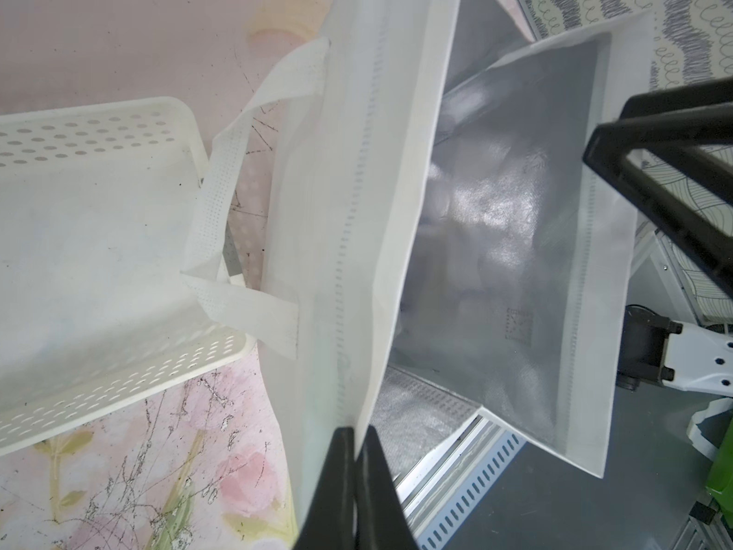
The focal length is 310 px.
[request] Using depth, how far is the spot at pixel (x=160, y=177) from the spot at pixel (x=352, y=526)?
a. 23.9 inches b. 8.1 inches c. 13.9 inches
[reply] c
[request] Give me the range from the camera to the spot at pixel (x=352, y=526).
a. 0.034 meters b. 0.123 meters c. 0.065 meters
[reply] c
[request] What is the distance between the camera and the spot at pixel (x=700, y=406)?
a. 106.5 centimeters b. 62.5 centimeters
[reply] b
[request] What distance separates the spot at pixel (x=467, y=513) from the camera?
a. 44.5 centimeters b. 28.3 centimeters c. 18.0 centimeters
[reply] a
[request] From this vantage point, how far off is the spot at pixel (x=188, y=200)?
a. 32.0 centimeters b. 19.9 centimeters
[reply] a
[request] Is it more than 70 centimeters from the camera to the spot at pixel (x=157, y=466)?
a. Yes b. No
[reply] b
